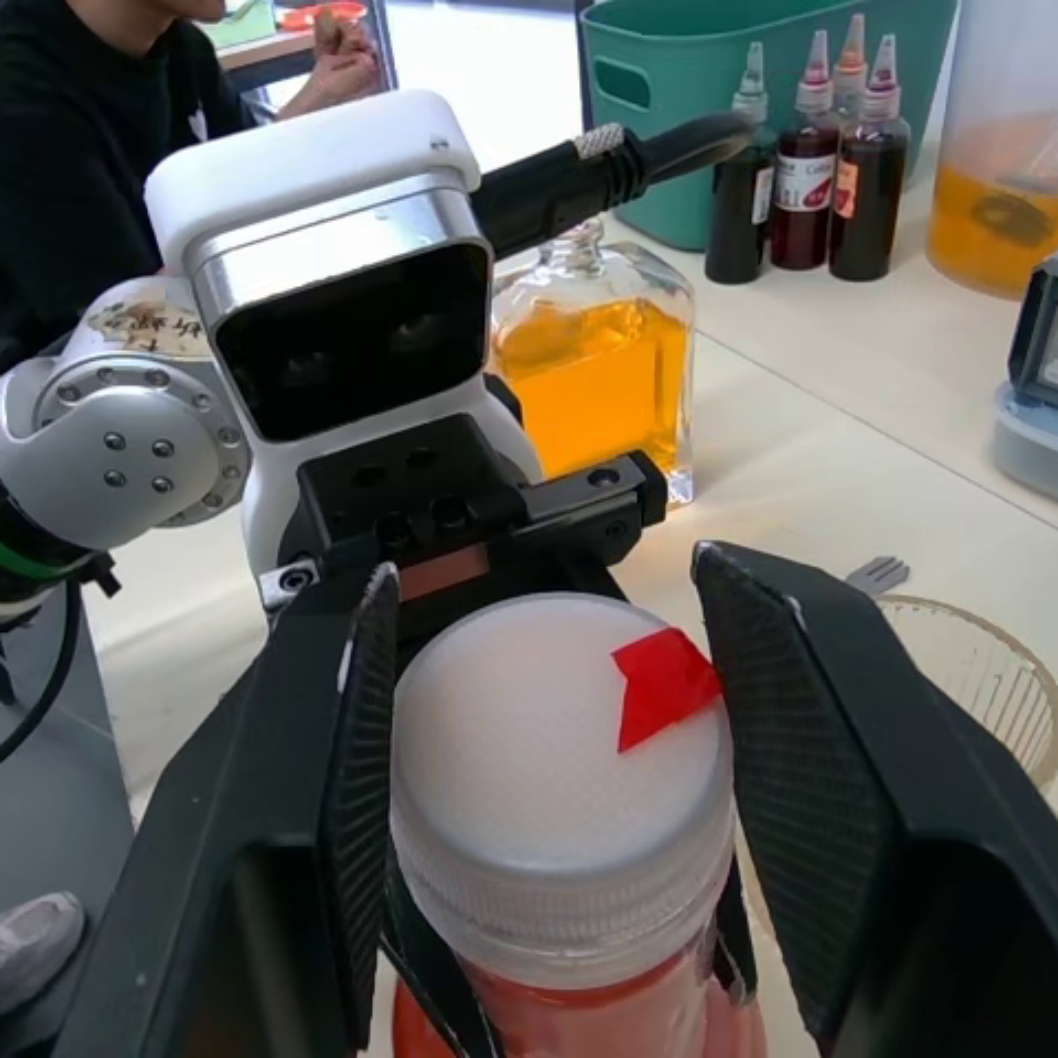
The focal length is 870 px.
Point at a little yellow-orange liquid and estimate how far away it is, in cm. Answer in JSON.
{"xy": [594, 375], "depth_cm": 36.0}
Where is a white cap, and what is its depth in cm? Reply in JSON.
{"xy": [565, 860], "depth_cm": 8.2}
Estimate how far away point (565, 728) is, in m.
0.091
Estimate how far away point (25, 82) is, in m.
0.809
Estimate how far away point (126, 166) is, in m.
0.869
